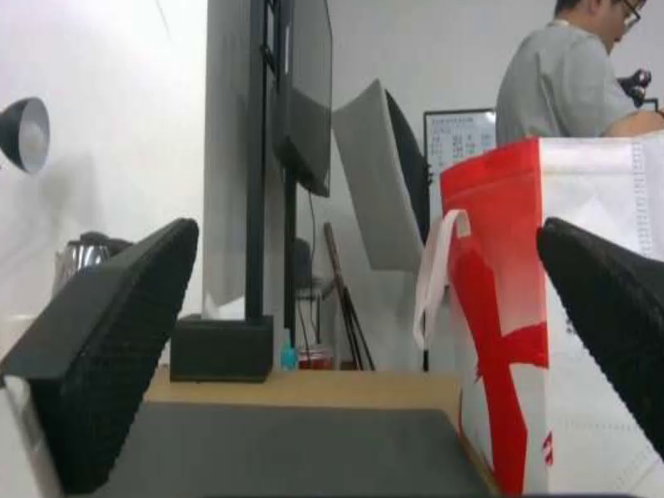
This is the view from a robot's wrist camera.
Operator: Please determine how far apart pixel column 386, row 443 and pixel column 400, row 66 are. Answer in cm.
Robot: 283.2 cm
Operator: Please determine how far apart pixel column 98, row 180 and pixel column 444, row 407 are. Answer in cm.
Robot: 89.5 cm
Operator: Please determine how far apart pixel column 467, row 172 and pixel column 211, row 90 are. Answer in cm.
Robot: 78.3 cm
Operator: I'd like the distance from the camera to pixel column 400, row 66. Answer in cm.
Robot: 309.3 cm
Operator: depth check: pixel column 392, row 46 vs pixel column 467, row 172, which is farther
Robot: pixel column 392, row 46
